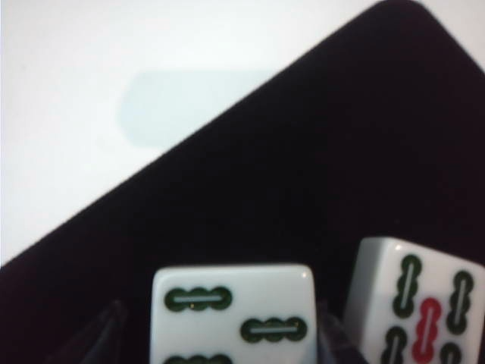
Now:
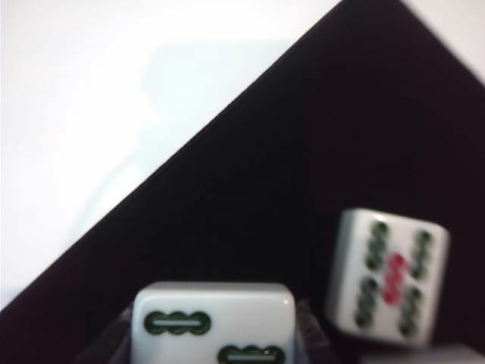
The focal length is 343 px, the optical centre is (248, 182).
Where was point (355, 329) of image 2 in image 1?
out of view
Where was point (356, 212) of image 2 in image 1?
[382, 239]
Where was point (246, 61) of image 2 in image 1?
[264, 56]
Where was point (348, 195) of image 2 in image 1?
[368, 219]
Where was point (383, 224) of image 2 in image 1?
[415, 256]
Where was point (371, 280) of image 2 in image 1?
[396, 325]
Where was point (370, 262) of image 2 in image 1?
[397, 301]
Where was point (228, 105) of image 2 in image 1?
[239, 102]
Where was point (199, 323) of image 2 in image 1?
moved
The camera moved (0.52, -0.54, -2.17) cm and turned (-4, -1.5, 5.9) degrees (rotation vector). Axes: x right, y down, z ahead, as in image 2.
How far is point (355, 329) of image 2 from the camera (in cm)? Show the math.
In image 1: out of view, so can't triangulate
Estimated depth ~ 12.0 cm
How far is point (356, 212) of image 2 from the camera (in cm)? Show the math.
In image 1: (382, 239)
Lens distortion: small
Corrected for the turn = (382, 239) rotated by (4, 1.5, -5.9) degrees = (395, 201)
Disparity in x = 395 - 356 = 39 px
Pixels from centre = 395 - 248 = 147 px
Depth = (focal length * move right - pixels from centre * move ahead) / disparity = (343 * 0.52 - 147 * (-2.17)) / 39 = (178.36 - (-318.99)) / 39 = 497.35 / 39 = 12.8 cm
